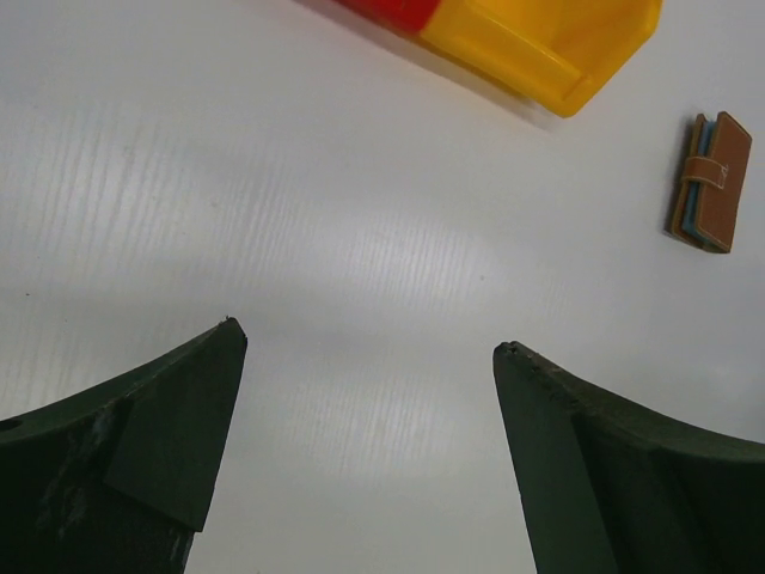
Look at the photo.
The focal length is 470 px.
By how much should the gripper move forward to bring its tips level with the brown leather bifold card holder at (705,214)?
21.4 centimeters

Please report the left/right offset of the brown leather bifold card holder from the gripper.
right: 27.2 centimeters

